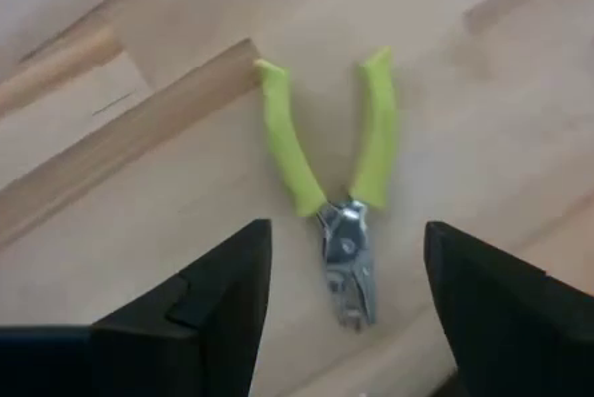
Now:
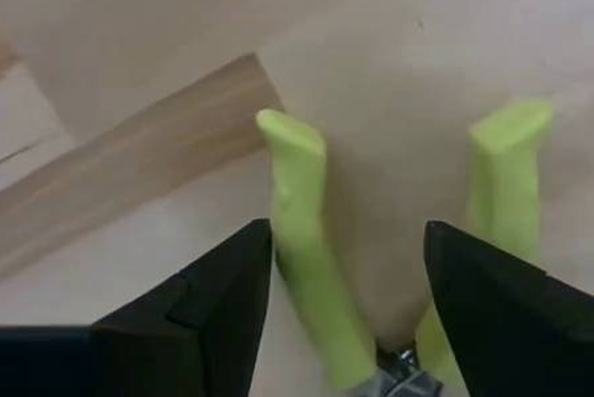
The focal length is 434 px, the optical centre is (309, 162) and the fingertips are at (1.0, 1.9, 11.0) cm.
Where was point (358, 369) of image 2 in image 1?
[314, 199]
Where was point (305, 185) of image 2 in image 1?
[280, 93]
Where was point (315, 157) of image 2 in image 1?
[285, 78]
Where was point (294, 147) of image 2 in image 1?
[274, 72]
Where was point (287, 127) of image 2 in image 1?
[270, 64]
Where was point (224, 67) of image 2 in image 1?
[234, 45]
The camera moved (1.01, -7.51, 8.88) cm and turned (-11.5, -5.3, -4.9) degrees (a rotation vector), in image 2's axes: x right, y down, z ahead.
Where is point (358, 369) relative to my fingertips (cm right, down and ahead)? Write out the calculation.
Match in image 1: (314, 199)
Lens distortion: small
Corrected for the turn = (314, 199) rotated by (11.5, 5.3, 4.9) degrees = (355, 114)
Shift in y = 114 - 369 = -255 px
Pixels from centre = 114 - 162 = -48 px
Depth = (focal length * move down - pixels from centre * move ahead) / shift = (434 * (-7.51) - (-48) * 8.88) / (-255) = (-3259.34 - (-426.24)) / (-255) = -2833.1 / (-255) = 11.1 cm
Right of the camera = (x - centre x) * depth / focal length = (358 - 309) * 11.1 / 434 = 1.3 cm
Down from the camera = (y - centre y) * depth / focal length = (369 - 162) * 11.1 / 434 = 5.3 cm
From the fingertips = (right, down, depth) - fingertips = (1.3, 5.3, 11.1) - (1.0, 1.9, 11.0) = (0.3, 3.4, 0.1) cm
Between the fingers? no
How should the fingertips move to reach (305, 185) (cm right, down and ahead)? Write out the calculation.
Match in image 1: (280, 93)
Lens distortion: small
Corrected for the turn = (280, 93) rotated by (11.5, 5.3, 4.9) degrees = (330, -1)
Shift in y = -1 - 185 = -186 px
Pixels from centre = -1 - 162 = -163 px
Depth = (focal length * move down - pixels from centre * move ahead) / shift = (434 * (-7.51) - (-163) * 8.88) / (-186) = (-3259.34 - (-1447.44)) / (-186) = -1811.9 / (-186) = 9.7 cm
Right of the camera = (x - centre x) * depth / focal length = (305 - 309) * 9.7 / 434 = -0.1 cm
Down from the camera = (y - centre y) * depth / focal length = (185 - 162) * 9.7 / 434 = 0.5 cm
From the fingertips = (right, down, depth) - fingertips = (-0.1, 0.5, 9.7) - (1.0, 1.9, 11.0) = (-1.1, -1.4, -1.3) cm
Between the fingers? maybe
